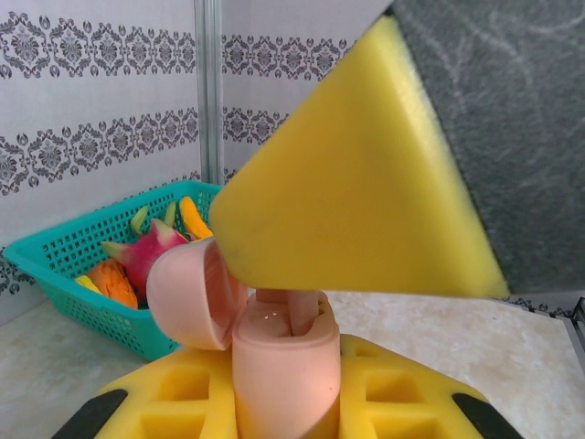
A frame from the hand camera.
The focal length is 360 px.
open pink charging case visible? Yes
How much distance separates the camera from the spot at pixel (434, 358)? Tell me briefly. Around 18.1 inches.
